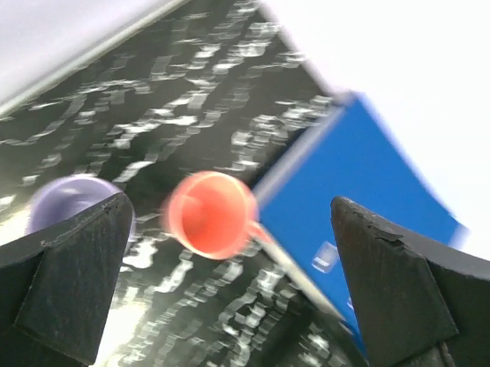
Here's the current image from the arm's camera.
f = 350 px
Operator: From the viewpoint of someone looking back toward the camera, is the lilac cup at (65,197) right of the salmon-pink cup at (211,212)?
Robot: yes
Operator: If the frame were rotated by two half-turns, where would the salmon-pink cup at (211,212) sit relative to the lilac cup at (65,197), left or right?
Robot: right
